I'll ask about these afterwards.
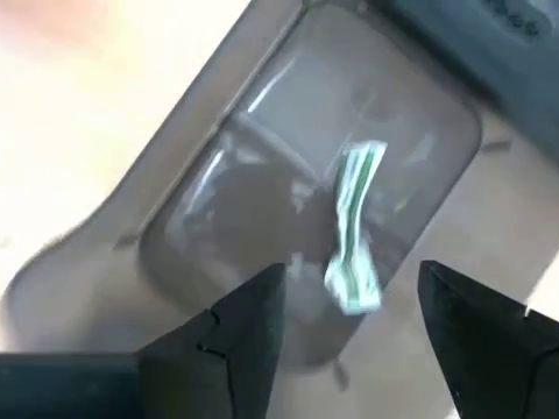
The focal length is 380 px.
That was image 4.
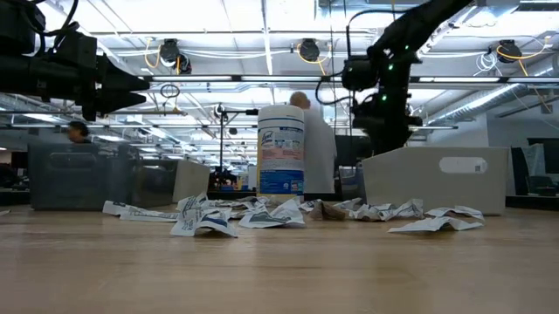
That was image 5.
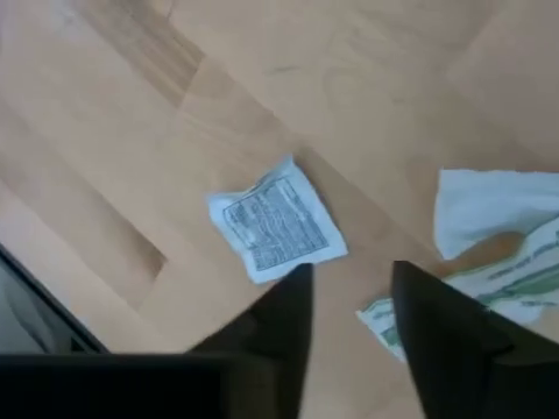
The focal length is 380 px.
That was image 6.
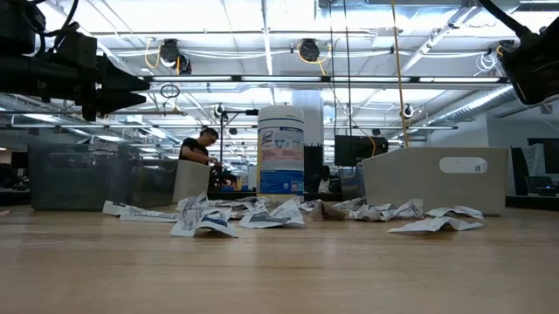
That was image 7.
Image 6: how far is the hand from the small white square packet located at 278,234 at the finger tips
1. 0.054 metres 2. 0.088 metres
1
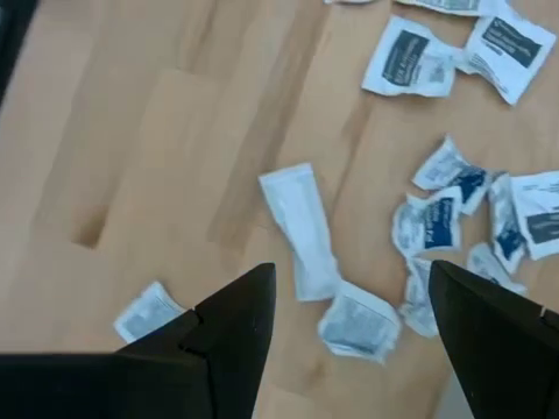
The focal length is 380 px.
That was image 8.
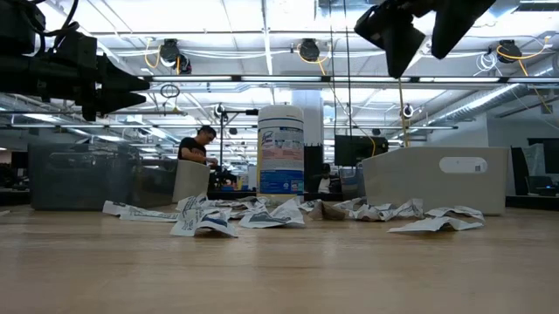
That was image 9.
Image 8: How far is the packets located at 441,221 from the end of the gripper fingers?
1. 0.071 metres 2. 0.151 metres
2
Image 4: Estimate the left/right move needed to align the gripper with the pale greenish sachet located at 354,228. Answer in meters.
right: 0.010 metres
